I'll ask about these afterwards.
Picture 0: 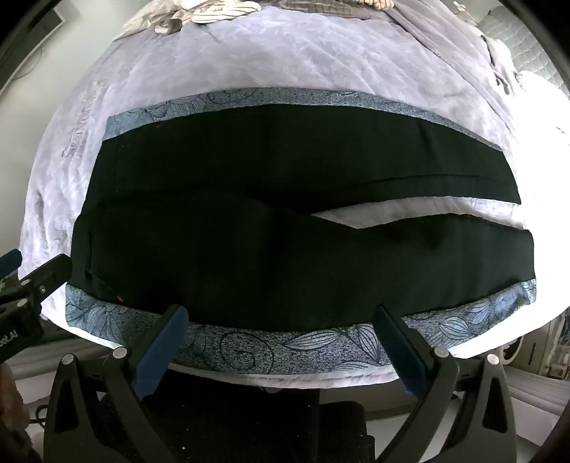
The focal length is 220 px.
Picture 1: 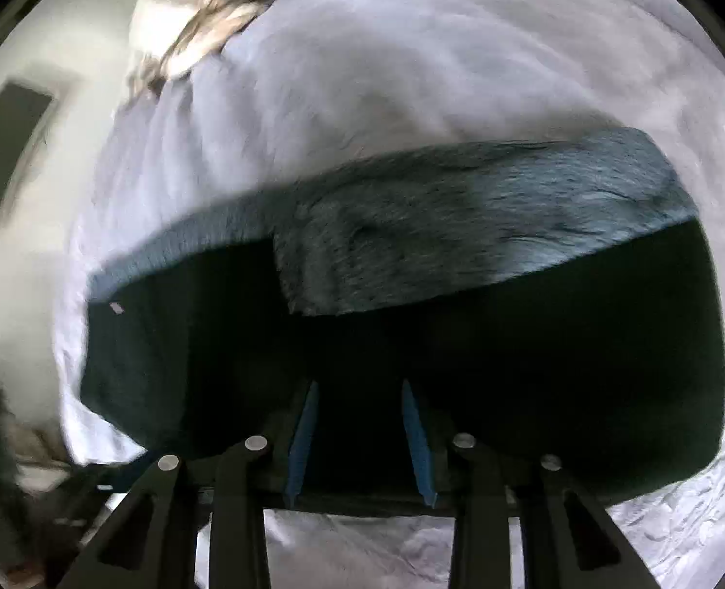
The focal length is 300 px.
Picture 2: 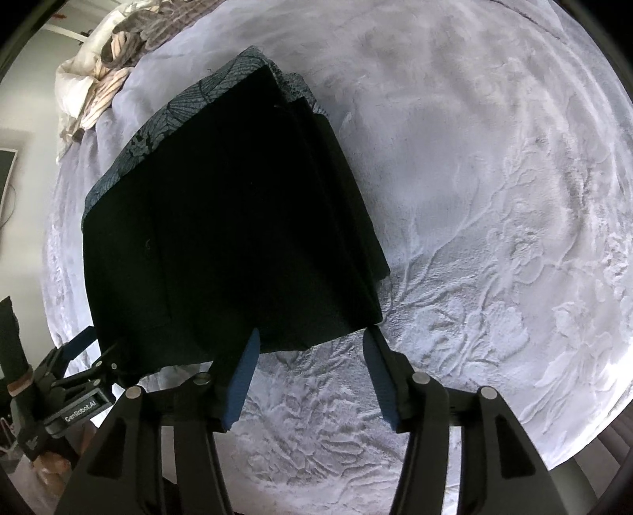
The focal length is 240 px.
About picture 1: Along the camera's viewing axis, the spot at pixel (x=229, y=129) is 24.8 centimetres out.
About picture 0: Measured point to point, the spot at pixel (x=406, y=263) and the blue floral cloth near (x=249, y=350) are 16.8 centimetres apart.
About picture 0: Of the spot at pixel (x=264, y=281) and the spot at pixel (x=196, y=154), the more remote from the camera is the spot at pixel (x=196, y=154).
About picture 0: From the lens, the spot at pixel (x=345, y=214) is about 22.7 centimetres away.
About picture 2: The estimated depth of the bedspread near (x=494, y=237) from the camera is 11.8 centimetres.
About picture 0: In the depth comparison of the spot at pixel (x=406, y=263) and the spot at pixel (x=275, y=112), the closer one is the spot at pixel (x=406, y=263).
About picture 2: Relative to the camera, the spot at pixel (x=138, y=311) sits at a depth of 15.9 centimetres.
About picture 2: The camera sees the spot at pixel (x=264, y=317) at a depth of 13.3 centimetres.
